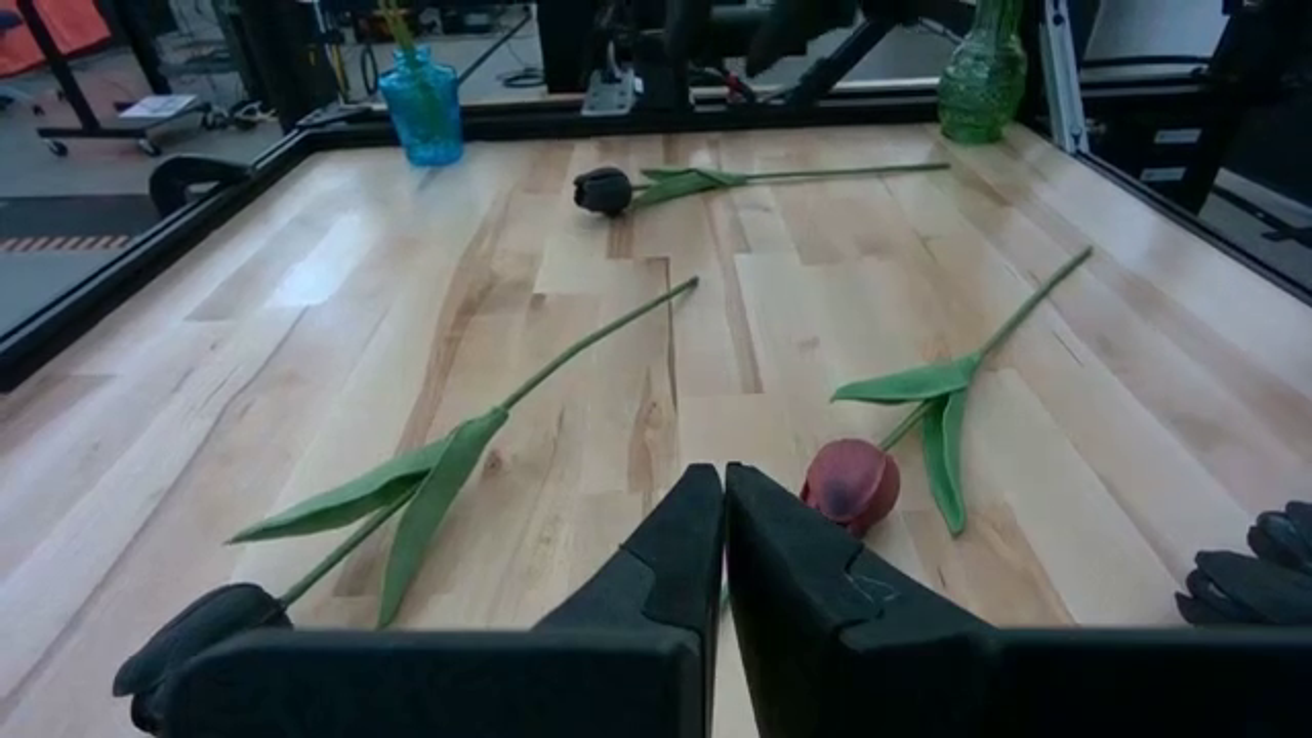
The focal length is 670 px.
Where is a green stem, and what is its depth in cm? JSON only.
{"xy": [636, 314], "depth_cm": 39.6}
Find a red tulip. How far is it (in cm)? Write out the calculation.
Location: (853, 482)
Edges: (813, 459), (892, 506)
Apparent size = √((892 − 813)² + (506 − 459)²) = 92 px
Actual size ≈ 3.3 cm
Depth = focal length × actual size / apparent size = 670 × 3.3 / 92 = 24.0 cm
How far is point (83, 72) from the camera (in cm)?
400.8
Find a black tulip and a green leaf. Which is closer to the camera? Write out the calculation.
Black tulip: pixel (603, 187), depth ≈ 50.2 cm
Green leaf: pixel (472, 437), depth ≈ 27.9 cm
Comparison: 27.9 < 50.2
Closer to the camera: green leaf
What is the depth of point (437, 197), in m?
0.567
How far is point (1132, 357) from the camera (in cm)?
34.7
